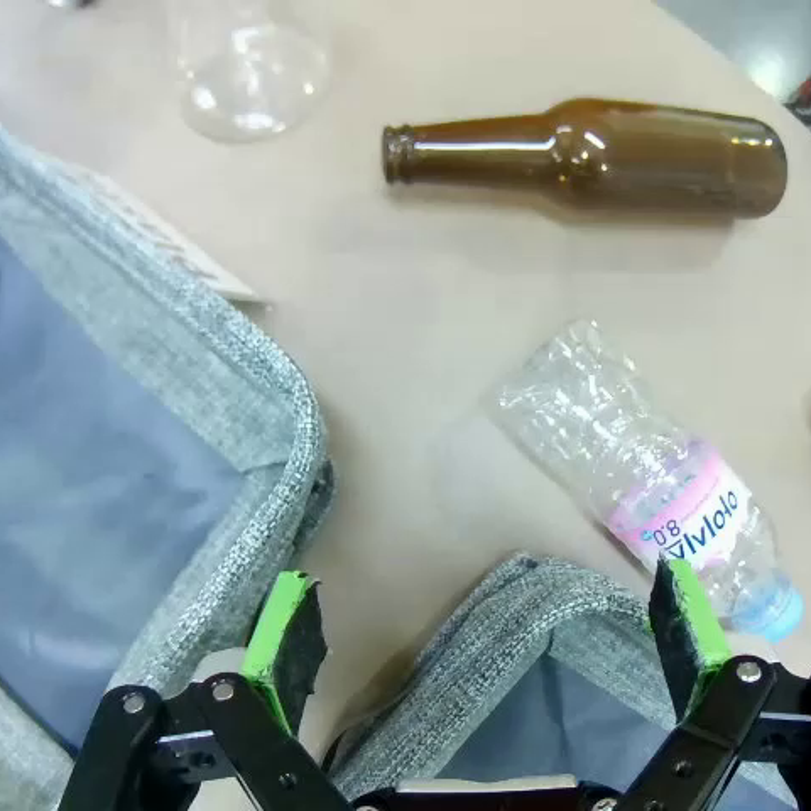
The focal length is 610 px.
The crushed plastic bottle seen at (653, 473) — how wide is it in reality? I'd say 0.059 metres.
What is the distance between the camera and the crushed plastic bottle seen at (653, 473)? Somewhere near 0.233 metres.
